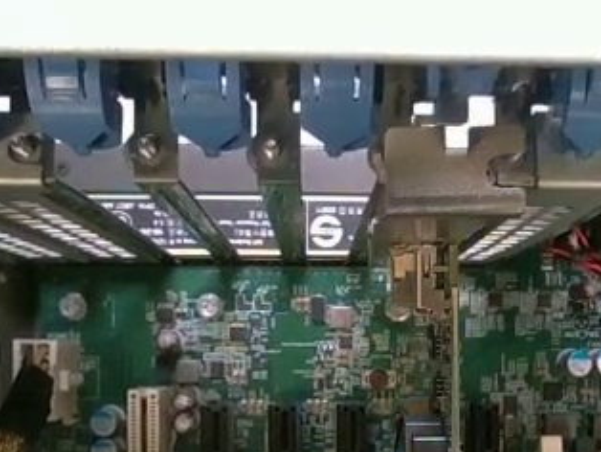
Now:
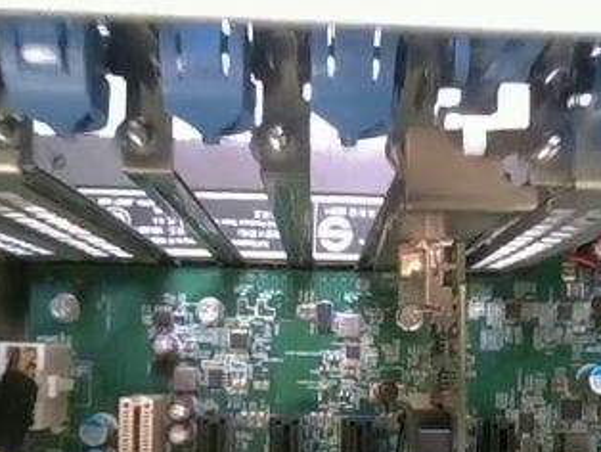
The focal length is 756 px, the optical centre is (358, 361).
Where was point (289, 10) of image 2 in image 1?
[281, 48]
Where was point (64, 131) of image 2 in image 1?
[80, 147]
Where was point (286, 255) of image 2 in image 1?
[280, 252]
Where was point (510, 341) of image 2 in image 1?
[493, 328]
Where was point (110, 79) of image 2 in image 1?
[122, 102]
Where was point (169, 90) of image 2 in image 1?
[175, 112]
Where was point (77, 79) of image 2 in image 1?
[94, 102]
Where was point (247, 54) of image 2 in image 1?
[243, 77]
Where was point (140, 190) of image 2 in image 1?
[144, 195]
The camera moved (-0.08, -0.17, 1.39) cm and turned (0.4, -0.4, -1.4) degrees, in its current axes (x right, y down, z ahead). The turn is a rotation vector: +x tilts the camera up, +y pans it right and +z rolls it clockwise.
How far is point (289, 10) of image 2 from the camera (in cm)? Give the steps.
In image 1: (281, 48)
Lens distortion: small
Corrected for the turn = (281, 48) rotated by (-0.4, 0.4, 1.4) degrees = (294, 53)
Disparity in y = 53 − 10 = 43 px
Pixels from centre = 53 − 361 = -308 px
Depth = (focal length × move down − pixels from centre × move ahead) ÷ disparity = (756 × (-0.17) − (-308) × 1.39) ÷ 43 = (-128.52 − (-428.12)) ÷ 43 = 299.6 ÷ 43 = 7.0 cm
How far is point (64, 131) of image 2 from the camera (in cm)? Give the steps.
In image 1: (80, 147)
Lens distortion: small
Corrected for the turn = (80, 147) rotated by (-0.4, 0.4, 1.4) degrees = (92, 147)
Disparity in x = 92 − 64 = 28 px
Pixels from centre = 92 − 358 = -266 px
Depth = (focal length × move right − pixels from centre × move ahead) ÷ disparity = (756 × (-0.08) − (-266) × 1.39) ÷ 28 = (-60.48 − (-369.74)) ÷ 28 = 309.26 ÷ 28 = 11.0 cm
